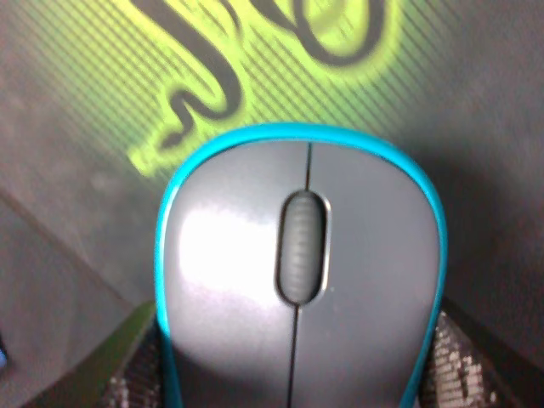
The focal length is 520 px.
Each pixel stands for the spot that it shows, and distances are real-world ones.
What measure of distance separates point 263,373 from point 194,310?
1.7 cm

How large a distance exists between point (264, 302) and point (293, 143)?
0.095 ft

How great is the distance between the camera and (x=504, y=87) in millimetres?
174

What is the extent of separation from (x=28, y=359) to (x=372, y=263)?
0.209m

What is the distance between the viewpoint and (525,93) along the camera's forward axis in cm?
17.4

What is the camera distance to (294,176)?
9.3cm

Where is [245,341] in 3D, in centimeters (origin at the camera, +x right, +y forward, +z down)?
(-0.5, 9.2, 2.4)

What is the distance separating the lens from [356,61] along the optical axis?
0.581 ft

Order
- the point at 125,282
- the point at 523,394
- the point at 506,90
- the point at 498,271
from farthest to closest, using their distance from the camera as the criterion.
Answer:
the point at 125,282 > the point at 498,271 > the point at 506,90 > the point at 523,394

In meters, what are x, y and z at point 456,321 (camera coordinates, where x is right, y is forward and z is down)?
(0.033, 0.095, 0.021)

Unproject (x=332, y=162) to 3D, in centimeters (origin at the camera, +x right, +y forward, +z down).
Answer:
(1.1, 9.3, -0.8)

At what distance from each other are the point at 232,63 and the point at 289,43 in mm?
21

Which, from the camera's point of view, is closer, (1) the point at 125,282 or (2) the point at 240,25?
(2) the point at 240,25

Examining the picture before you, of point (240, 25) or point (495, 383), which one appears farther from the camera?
point (240, 25)

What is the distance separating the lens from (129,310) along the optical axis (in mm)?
225

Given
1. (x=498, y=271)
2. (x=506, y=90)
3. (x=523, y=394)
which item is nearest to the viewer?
(x=523, y=394)

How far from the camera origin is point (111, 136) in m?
0.198

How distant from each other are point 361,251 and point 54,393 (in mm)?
53

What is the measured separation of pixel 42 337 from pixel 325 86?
168mm

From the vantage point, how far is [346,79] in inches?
7.06

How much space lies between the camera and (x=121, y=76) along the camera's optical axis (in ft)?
0.622

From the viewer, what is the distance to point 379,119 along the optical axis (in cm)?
18.2

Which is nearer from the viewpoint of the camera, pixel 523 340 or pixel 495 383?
pixel 495 383
